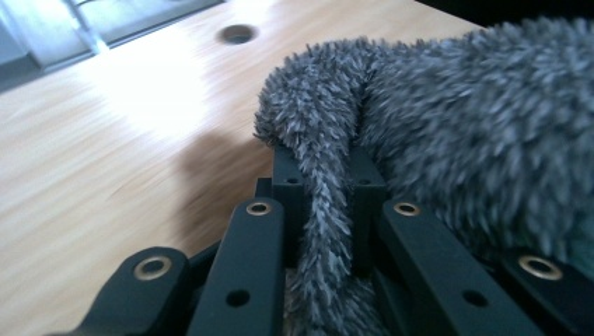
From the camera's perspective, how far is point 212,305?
49 millimetres

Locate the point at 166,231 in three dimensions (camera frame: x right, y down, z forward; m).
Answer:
(-0.101, 0.049, 0.235)

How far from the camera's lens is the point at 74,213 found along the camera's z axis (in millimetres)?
244

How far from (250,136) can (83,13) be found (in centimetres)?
175.6

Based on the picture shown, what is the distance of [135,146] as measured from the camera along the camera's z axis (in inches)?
11.29

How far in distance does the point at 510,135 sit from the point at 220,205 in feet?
0.693

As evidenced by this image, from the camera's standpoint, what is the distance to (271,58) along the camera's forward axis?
37.1cm

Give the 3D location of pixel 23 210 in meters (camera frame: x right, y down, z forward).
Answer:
(-0.223, 0.035, 0.245)

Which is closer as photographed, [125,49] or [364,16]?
[125,49]

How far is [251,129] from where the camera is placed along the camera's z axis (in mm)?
299

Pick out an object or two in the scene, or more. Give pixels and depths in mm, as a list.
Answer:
- grey fuzzy cloth (318, 210): 85 mm

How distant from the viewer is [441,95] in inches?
3.79

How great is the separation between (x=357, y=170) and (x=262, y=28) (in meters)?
0.377

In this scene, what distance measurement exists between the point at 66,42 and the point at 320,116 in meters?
1.901

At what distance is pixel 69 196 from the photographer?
25.4cm

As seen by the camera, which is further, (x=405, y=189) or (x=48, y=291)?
(x=48, y=291)

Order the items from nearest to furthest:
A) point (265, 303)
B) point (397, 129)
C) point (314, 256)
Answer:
point (265, 303)
point (314, 256)
point (397, 129)

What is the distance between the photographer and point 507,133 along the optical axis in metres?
0.077
